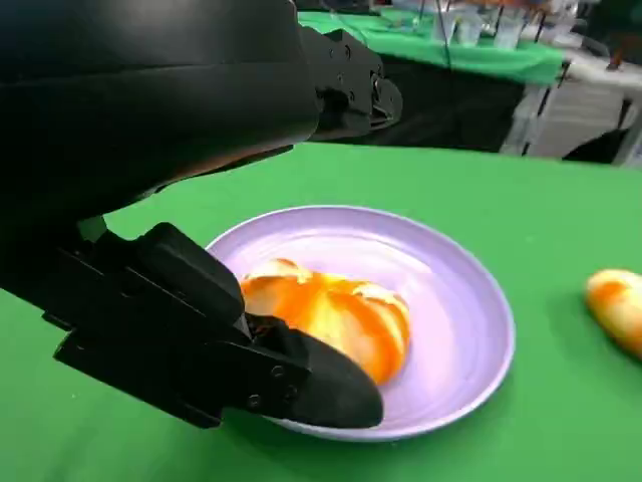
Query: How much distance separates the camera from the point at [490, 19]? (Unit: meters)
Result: I'd estimate 0.911 meters.
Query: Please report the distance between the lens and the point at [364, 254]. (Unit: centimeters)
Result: It's about 31.3 centimeters away.
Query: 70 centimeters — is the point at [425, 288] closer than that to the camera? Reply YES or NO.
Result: YES
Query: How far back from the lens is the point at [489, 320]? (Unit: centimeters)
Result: Approximately 24.2 centimeters.
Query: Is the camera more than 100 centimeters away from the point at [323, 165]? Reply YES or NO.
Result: NO
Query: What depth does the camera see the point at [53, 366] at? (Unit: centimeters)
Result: Depth: 21.1 centimeters.
